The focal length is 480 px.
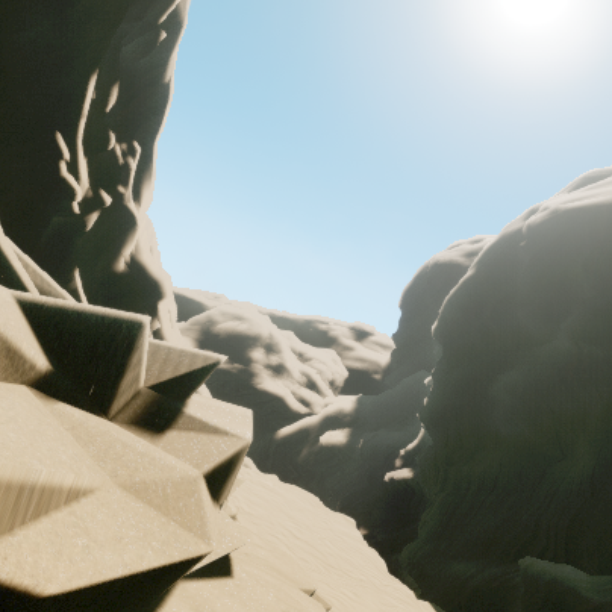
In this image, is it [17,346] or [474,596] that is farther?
[474,596]

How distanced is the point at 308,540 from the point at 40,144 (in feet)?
49.7

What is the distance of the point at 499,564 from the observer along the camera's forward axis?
2755cm

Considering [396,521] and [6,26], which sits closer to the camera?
[6,26]

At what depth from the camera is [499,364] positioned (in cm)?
3882

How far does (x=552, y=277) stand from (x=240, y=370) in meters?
54.1

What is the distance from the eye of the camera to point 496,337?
40.6m

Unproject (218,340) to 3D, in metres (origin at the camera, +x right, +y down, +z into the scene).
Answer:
(-14.47, 5.44, 79.98)

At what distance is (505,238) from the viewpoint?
4199cm

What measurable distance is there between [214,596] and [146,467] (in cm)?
108

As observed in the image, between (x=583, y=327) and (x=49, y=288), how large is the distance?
30561mm

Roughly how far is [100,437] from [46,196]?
1546cm

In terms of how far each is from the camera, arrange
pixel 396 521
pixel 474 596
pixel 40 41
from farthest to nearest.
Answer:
pixel 396 521 → pixel 474 596 → pixel 40 41

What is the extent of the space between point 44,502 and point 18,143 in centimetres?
1558

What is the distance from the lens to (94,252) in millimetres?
19456

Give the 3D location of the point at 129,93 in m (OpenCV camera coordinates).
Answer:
(-6.27, -7.57, 16.66)

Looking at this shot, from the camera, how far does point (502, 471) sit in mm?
33830

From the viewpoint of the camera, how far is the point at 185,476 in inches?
67.3

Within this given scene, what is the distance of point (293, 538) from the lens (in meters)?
16.4

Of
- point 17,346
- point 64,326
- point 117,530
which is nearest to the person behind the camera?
point 117,530

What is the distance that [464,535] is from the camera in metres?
32.7

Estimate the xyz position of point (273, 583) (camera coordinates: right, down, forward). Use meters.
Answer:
(-0.21, 1.76, 3.17)

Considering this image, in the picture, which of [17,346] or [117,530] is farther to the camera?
[17,346]
